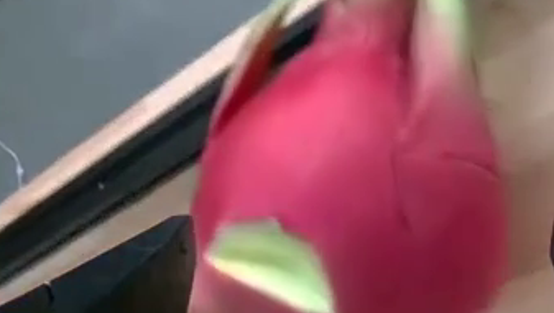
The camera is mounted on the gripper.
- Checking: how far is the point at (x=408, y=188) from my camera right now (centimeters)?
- 12.2 centimeters.
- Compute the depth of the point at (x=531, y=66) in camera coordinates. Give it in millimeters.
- 173 millimeters.
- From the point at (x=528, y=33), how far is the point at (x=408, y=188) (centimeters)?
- 9.1 centimeters.
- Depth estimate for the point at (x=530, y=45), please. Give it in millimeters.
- 174 millimeters.
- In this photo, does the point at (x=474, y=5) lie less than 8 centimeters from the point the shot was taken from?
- Nope.
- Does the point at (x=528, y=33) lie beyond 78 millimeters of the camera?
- Yep.
